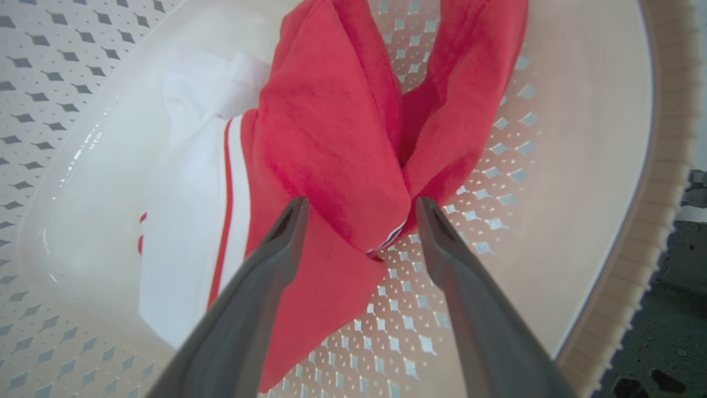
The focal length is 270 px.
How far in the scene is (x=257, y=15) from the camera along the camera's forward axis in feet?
0.512

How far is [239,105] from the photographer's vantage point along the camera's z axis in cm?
15.3
